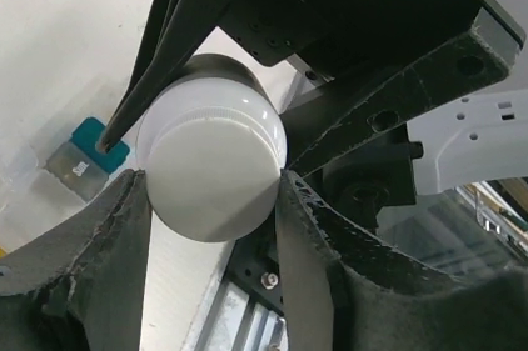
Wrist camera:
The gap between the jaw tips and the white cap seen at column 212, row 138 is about 2 cm.
